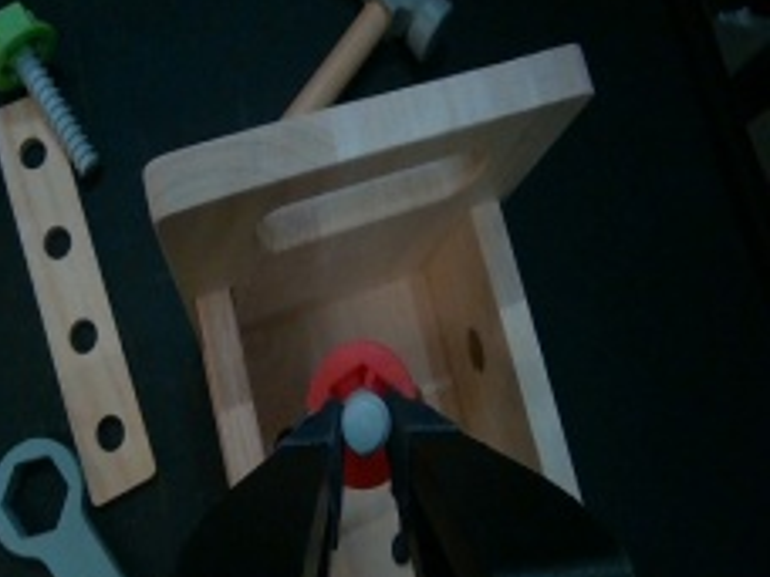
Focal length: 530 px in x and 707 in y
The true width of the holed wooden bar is 2.9 cm.
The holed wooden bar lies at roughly 24.4 cm from the camera.
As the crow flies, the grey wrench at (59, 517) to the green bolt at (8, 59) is 15.9 cm.
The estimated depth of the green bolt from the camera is 24.2 cm.
